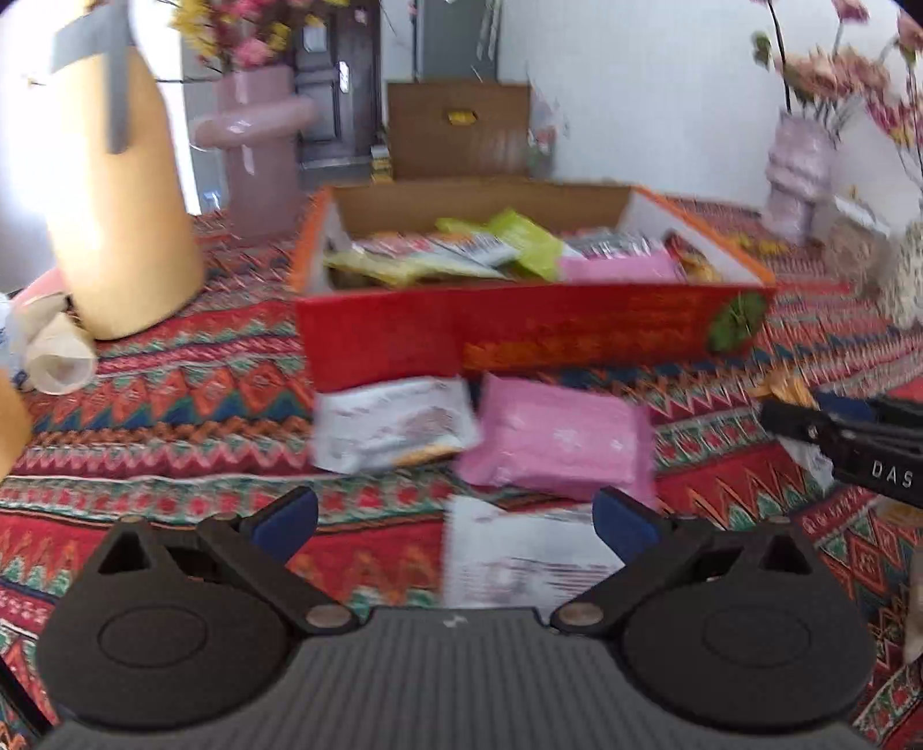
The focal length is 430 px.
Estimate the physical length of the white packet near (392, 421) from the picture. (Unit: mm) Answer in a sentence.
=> From one end to the other, the white packet near (392, 421) is roughly 81 millimetres.
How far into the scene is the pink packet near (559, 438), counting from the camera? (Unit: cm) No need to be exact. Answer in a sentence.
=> From the viewpoint of this photo, the pink packet near (559, 438) is 20 centimetres away.
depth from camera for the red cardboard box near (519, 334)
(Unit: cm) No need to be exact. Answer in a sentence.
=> Looking through the camera, the red cardboard box near (519, 334) is about 23 centimetres away.
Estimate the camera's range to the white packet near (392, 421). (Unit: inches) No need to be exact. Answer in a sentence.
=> The estimated depth of the white packet near (392, 421) from the camera is 8 inches.
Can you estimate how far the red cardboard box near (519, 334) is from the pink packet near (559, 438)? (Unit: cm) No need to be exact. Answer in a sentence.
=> distance from the pink packet near (559, 438) to the red cardboard box near (519, 334) is roughly 6 centimetres
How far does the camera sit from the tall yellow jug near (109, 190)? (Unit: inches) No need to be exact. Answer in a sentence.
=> The distance between the lens and the tall yellow jug near (109, 190) is 9 inches.
